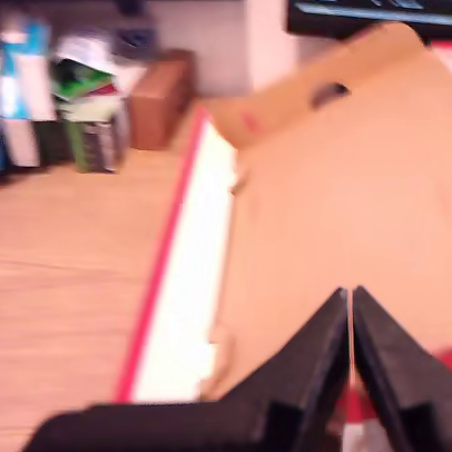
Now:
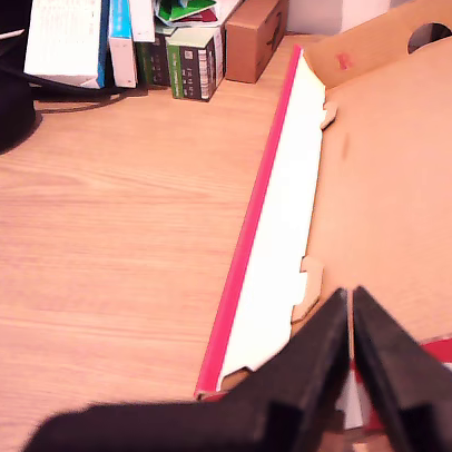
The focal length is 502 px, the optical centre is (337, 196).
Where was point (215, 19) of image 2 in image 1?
[118, 92]
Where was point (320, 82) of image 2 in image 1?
[229, 145]
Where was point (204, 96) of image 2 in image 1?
[109, 168]
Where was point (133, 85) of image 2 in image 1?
[34, 164]
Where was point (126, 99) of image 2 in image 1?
[27, 179]
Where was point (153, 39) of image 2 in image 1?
[52, 117]
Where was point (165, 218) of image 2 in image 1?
[66, 301]
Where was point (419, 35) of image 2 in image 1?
[319, 94]
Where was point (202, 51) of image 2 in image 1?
[104, 125]
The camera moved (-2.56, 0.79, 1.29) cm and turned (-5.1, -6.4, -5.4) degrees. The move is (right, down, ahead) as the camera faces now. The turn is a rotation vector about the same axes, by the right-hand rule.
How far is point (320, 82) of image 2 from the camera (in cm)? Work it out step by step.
Match in image 1: (229, 145)
Lens distortion: small
With the camera's turn undone = (229, 145) rotated by (5.1, 6.4, 5.4) degrees = (293, 93)
Shift in x = 293 - 320 = -27 px
Pixels from centre = 293 - 337 = -44 px
Depth = (focal length * move right - pixels from centre * move ahead) / shift = (502 * (-2.56) - (-44) * 1.29) / (-27) = (-1285.12 - (-56.76)) / (-27) = -1228.36 / (-27) = 45.5 cm
